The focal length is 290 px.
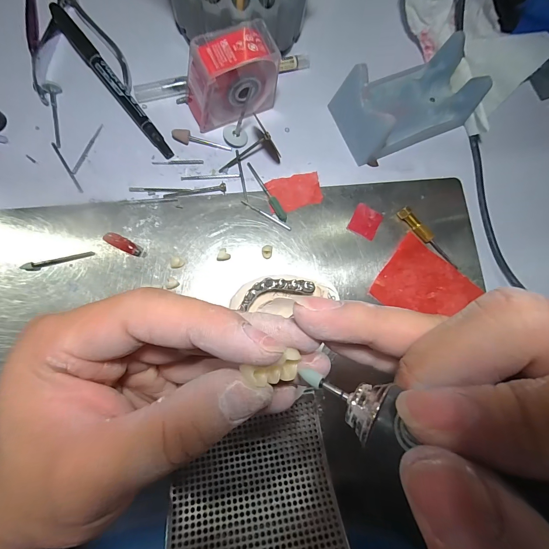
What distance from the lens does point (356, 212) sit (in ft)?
0.770

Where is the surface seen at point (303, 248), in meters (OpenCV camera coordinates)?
(0.022, -0.020, 0.227)

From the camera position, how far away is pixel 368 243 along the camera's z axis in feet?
0.762

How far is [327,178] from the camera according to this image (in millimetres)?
237

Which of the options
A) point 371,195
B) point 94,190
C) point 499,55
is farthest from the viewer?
point 499,55

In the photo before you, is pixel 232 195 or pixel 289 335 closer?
pixel 289 335

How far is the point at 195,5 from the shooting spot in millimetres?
201

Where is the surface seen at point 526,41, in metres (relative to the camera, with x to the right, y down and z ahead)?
(0.223, -0.206, 0.260)

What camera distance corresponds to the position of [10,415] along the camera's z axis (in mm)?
100

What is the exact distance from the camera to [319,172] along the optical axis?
0.238 m

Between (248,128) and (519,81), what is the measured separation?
0.820 feet

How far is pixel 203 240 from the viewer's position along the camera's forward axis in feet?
0.716

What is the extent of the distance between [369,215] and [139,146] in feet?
0.610

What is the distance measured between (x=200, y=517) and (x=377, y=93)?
327 mm

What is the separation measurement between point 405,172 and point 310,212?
0.294 ft

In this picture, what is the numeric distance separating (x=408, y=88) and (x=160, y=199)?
22.5 cm

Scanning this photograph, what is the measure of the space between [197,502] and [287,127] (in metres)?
0.270

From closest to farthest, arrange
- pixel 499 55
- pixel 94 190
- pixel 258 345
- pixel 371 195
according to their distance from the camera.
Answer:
pixel 258 345 → pixel 94 190 → pixel 371 195 → pixel 499 55

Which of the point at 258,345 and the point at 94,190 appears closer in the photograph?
the point at 258,345

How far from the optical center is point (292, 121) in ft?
0.797

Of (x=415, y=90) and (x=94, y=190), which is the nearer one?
(x=94, y=190)

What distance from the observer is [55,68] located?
0.225 meters

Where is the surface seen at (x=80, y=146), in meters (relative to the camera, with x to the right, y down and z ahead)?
(-0.145, -0.096, 0.220)
